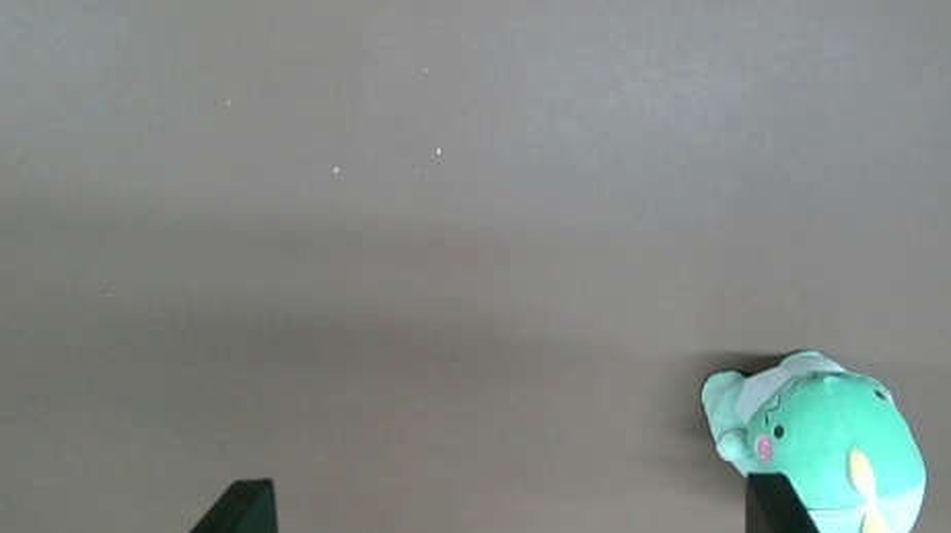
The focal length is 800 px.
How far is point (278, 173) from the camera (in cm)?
62.4
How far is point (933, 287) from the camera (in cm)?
64.3
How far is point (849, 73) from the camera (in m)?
0.63
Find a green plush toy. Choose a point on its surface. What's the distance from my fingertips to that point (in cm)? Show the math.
Where the fingertips would meet: pixel (512, 490), depth ≈ 16.4 cm
Green plush toy: pixel (814, 422), depth ≈ 47.7 cm
Ahead = object depth - fingertip depth = 47.7 - 16.4 = 31.3 cm
Right of the fingertips ≈ 16.1 cm
Down from the fingertips ≈ 7.4 cm
Total distance = sqrt(ahead^2 + right^2 + down^2) = sqrt(31.3^2 + 16.1^2 + 7.4^2) = 36.0 cm
